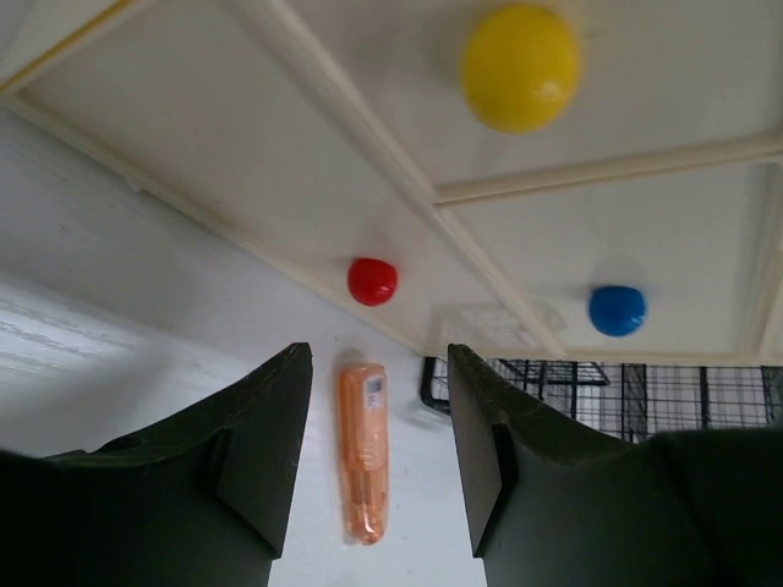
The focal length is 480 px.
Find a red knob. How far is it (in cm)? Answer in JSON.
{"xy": [371, 275], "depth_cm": 17.3}
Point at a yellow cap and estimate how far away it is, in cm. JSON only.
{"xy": [520, 60], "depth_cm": 7.4}
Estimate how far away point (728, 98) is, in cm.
8.1
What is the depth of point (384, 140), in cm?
10.6
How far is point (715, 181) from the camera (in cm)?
10.1
